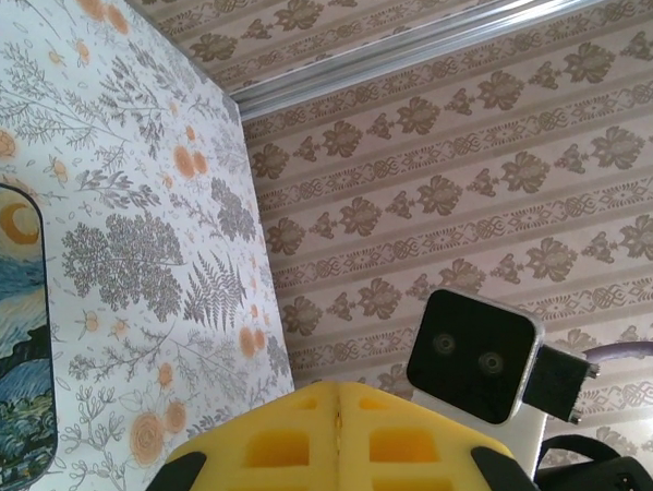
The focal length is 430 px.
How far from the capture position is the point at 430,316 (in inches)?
6.47

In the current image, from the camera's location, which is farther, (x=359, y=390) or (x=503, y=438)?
(x=503, y=438)

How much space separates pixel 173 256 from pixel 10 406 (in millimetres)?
277

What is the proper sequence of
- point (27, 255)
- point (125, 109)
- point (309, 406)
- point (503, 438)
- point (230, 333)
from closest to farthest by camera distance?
point (309, 406) → point (503, 438) → point (27, 255) → point (125, 109) → point (230, 333)

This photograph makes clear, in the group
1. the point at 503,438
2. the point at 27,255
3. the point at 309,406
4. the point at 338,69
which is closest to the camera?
the point at 309,406

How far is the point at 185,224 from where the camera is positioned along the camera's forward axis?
0.478 metres

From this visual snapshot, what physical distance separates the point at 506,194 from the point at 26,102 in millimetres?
619

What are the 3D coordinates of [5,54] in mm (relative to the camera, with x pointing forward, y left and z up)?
(300, 227, 136)

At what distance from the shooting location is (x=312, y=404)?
8.1 centimetres

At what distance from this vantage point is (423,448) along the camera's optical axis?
0.069 metres

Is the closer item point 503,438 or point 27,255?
point 503,438

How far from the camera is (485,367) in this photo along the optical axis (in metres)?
0.152

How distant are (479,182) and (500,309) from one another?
57.2cm

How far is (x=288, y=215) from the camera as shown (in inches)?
29.65

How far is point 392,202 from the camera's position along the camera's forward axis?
711 millimetres

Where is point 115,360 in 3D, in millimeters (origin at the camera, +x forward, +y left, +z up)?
(327, 164, -89)

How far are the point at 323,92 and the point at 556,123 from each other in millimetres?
388

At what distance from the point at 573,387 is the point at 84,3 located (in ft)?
1.604

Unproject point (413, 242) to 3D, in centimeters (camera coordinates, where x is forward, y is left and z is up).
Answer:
(69.6, -14.3, 0.4)

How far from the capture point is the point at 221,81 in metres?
0.703

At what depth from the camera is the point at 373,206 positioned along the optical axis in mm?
718

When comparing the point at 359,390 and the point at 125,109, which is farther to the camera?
the point at 125,109

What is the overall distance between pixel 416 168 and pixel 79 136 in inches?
19.91
